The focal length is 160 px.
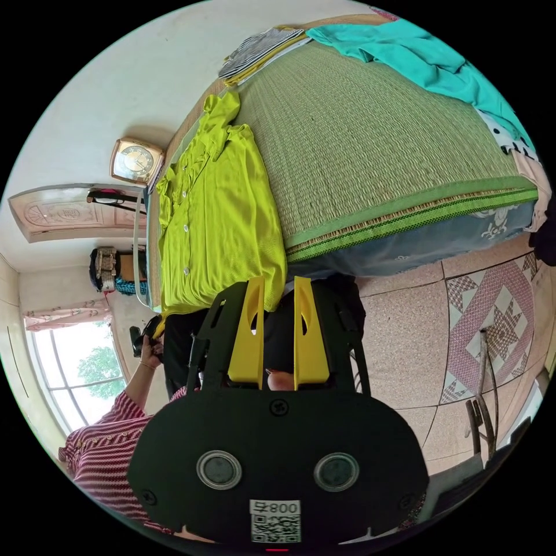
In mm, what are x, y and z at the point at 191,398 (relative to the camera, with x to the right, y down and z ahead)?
(-32, 42, 44)

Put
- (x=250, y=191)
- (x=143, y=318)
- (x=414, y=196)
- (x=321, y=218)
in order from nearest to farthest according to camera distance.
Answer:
(x=414, y=196) < (x=321, y=218) < (x=250, y=191) < (x=143, y=318)

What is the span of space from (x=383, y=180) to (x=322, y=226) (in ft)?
0.283

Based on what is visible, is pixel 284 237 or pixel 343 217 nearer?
pixel 343 217

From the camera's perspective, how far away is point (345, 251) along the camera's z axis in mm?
170

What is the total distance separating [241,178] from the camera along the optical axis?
257 millimetres

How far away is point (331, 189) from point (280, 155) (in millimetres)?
117

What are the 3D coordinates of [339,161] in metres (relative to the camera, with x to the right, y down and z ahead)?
(0.072, -0.146, 0.155)

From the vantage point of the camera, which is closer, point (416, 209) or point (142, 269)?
point (416, 209)

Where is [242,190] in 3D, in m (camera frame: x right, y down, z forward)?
(-0.066, -0.163, 0.254)

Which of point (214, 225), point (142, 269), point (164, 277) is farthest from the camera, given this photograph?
point (142, 269)

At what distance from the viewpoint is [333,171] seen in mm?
161

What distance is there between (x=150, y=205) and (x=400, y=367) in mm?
1733

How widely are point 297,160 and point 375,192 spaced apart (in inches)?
4.78

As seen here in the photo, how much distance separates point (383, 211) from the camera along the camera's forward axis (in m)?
0.132

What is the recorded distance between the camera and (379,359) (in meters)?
0.616

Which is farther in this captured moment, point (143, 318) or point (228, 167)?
point (143, 318)

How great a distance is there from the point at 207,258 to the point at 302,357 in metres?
0.323

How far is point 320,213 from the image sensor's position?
0.173 meters

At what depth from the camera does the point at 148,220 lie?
0.853m

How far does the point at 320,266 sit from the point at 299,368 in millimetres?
175

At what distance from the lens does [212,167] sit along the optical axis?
12.98 inches

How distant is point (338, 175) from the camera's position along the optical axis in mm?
158
